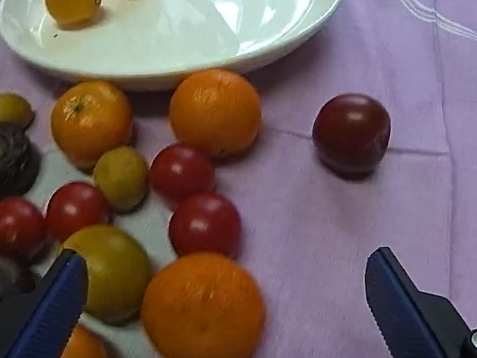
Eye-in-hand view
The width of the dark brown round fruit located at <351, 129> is 0.038 m.
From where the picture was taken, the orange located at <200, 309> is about 0.134 m away.
